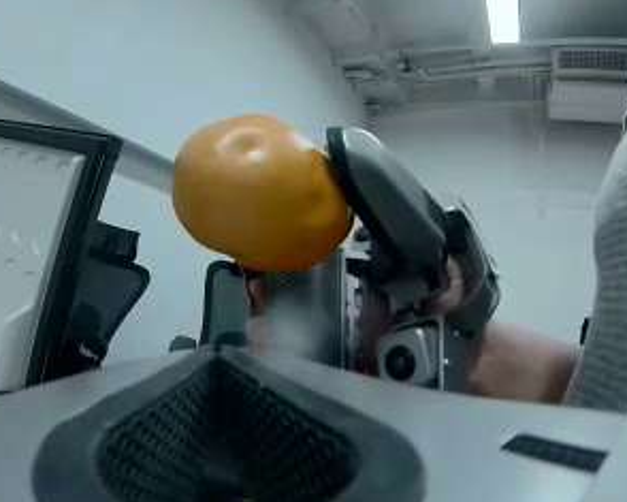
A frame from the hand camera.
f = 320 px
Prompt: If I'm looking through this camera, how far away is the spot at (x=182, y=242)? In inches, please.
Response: around 69.4 in

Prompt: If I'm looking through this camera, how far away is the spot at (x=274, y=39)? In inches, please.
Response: around 81.2 in

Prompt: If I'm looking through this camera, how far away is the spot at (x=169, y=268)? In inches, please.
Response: around 68.0 in

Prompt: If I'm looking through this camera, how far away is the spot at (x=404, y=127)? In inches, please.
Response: around 141.8 in

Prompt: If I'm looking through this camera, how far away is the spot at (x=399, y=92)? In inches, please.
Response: around 130.8 in

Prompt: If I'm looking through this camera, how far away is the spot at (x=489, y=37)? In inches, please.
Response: around 95.5 in

